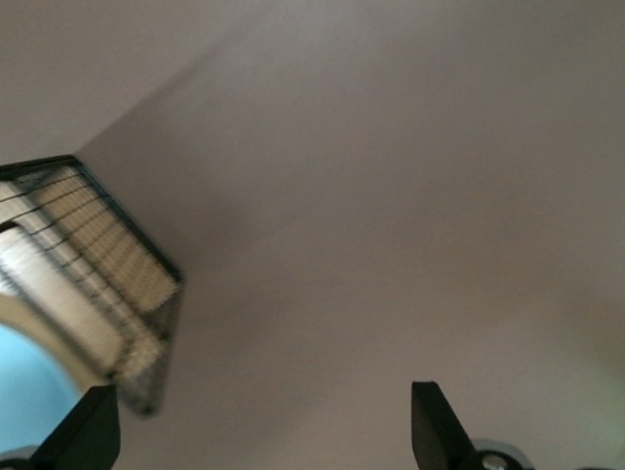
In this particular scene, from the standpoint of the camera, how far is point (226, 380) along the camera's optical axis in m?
0.529

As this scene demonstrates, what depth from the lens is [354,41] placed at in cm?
47.1

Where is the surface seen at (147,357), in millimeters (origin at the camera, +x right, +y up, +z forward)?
(-113, -83, 339)

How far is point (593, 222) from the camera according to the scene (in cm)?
56.5

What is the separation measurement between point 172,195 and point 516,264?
37.7 cm

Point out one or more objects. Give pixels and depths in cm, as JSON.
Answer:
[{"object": "basket", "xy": [102, 246], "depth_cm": 43.9}]

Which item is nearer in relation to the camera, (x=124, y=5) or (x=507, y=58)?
(x=124, y=5)

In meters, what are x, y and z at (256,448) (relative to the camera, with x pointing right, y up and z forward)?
(-0.061, -0.233, 0.553)

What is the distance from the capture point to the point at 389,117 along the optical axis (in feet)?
1.621

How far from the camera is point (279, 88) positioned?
469 millimetres

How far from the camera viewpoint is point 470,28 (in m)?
0.488

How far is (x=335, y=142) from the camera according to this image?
49.1 centimetres

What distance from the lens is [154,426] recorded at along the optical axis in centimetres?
52.5

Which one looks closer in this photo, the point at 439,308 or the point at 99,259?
the point at 99,259

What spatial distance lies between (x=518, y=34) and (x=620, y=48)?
11.9cm

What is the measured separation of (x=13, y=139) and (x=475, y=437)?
0.588 meters

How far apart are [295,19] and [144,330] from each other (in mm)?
308

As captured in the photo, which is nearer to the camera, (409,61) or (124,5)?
(124,5)
